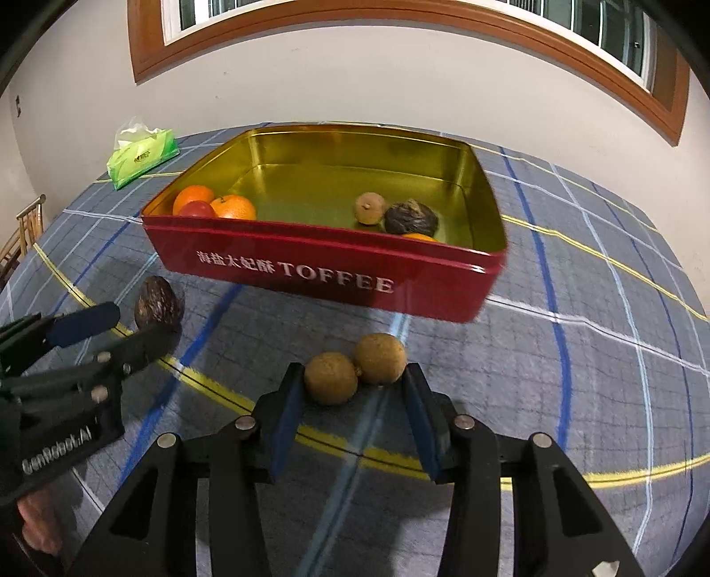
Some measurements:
**Question:** If the dark fruit at (411, 219) got shoved toward the red fruit at (200, 209), would it move to the right from the camera's view?
**Answer:** no

**Question:** To correct an aim that landed on the red fruit at (200, 209) when the brown fruit at (369, 207) was the target, which way in the image should it move, right or left?
**Answer:** right

